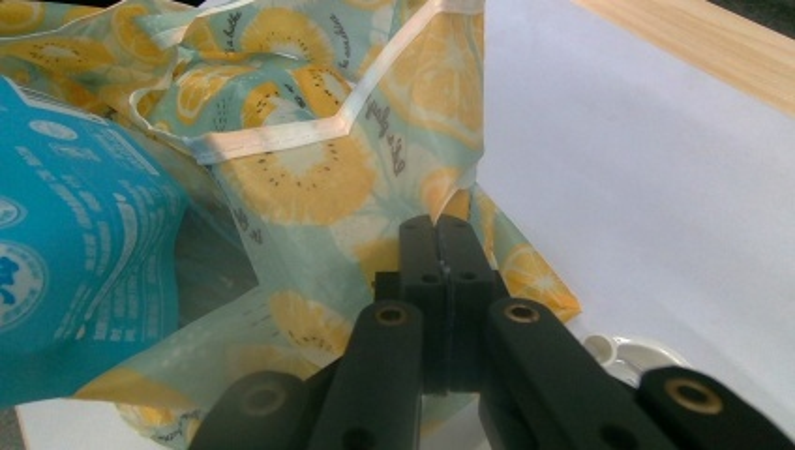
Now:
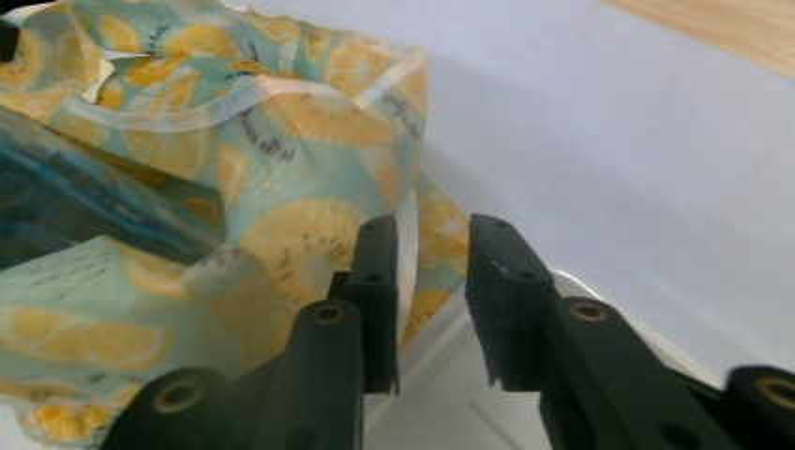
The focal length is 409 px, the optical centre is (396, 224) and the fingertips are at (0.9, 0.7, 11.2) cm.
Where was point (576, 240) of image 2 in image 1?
[668, 314]
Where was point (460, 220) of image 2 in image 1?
[552, 277]
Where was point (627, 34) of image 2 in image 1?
[729, 108]
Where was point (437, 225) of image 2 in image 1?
[531, 280]
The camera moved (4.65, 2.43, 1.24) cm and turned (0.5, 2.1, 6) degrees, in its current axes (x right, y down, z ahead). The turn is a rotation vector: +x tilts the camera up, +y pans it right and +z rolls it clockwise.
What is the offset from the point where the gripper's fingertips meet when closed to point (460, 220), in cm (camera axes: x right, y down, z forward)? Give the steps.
Match in image 1: (552, 277)
Lens distortion: small
Corrected for the turn = (552, 277) rotated by (-0.5, -2.1, -6) degrees = (540, 264)
Shift in x = 540 − 460 = 80 px
Pixels from centre = 540 − 396 = 144 px
Depth = (focal length × move right − pixels from centre × move ahead) / shift = (409 × 4.65 − 144 × 1.24) / 80 = (1901.85 − 178.56) / 80 = 1723.29 / 80 = 21.5 cm
Right of the camera = (x − centre x) × depth / focal length = (460 − 396) × 21.5 / 409 = 3.4 cm
Down from the camera = (y − centre y) × depth / focal length = (220 − 224) × 21.5 / 409 = -0.2 cm
Offset = (right, down, depth) − fingertips = (3.4, -0.2, 21.5) − (0.9, 0.7, 11.2) = (2.5, -0.9, 10.3) cm
Between the fingers? no
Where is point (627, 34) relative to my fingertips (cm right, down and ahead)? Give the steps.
Match in image 1: (729, 108)
Lens distortion: small
Corrected for the turn = (729, 108) rotated by (-0.5, -2.1, -6) degrees = (691, 83)
Shift in x = 691 − 627 = 64 px
Pixels from centre = 691 − 396 = 295 px
Depth = (focal length × move right − pixels from centre × move ahead) / shift = (409 × 4.65 − 295 × 1.24) / 64 = (1901.85 − 365.8) / 64 = 1536.05 / 64 = 24.0 cm
Right of the camera = (x − centre x) × depth / focal length = (627 − 396) × 24.0 / 409 = 13.6 cm
Down from the camera = (y − centre y) × depth / focal length = (34 − 224) × 24.0 / 409 = -11.1 cm
Offset = (right, down, depth) − fingertips = (13.6, -11.1, 24.0) − (0.9, 0.7, 11.2) = (12.7, -11.8, 12.8) cm
Between the fingers? no
